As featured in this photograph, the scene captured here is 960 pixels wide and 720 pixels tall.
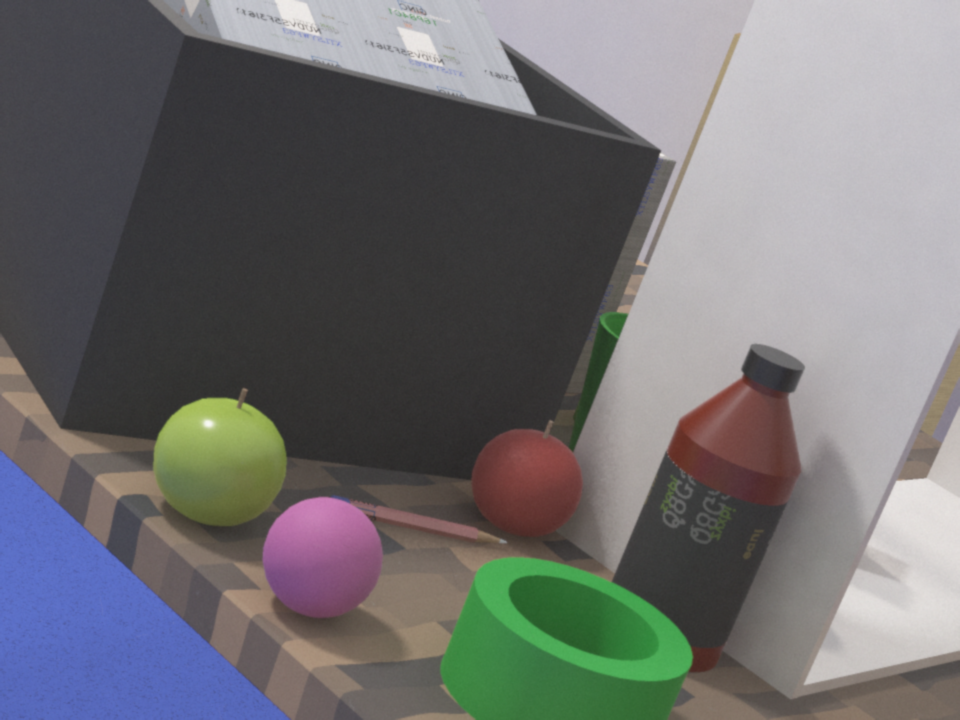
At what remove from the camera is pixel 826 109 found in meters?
1.088

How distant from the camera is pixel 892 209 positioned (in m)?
1.062

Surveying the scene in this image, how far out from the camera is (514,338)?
1202 millimetres

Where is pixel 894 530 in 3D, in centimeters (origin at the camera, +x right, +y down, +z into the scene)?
(27.9, 11.5, 140.4)

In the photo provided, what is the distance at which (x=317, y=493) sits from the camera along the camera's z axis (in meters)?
1.135

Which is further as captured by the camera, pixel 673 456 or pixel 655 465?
pixel 655 465

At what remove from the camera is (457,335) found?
3.882 feet

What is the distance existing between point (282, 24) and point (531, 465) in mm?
282

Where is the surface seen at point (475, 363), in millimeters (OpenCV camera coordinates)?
(-3, 2, 1198)

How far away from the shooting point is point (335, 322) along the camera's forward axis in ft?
3.748

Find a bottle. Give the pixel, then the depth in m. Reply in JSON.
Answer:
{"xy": [717, 504], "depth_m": 1.056}

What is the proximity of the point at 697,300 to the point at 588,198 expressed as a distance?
0.092 metres

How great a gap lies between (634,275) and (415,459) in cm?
66.1

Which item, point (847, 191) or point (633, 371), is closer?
point (847, 191)

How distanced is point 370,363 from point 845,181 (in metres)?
0.280

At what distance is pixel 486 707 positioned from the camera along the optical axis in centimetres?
95.2

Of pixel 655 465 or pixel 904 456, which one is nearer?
pixel 904 456

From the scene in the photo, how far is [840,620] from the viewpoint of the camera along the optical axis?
1214mm
